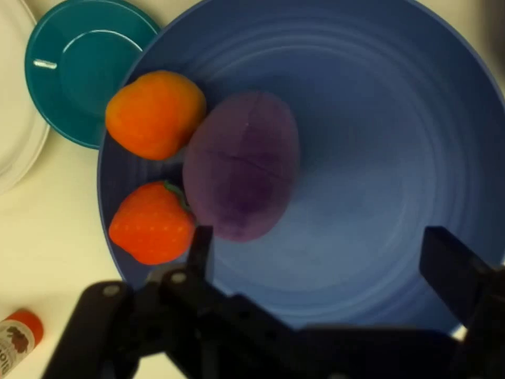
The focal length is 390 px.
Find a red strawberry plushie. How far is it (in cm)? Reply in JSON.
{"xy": [152, 226], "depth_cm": 23.3}
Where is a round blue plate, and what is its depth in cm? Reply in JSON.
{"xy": [360, 157], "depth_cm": 25.6}
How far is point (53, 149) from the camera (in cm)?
28.2
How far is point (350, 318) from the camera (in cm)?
26.9
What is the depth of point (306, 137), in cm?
25.8
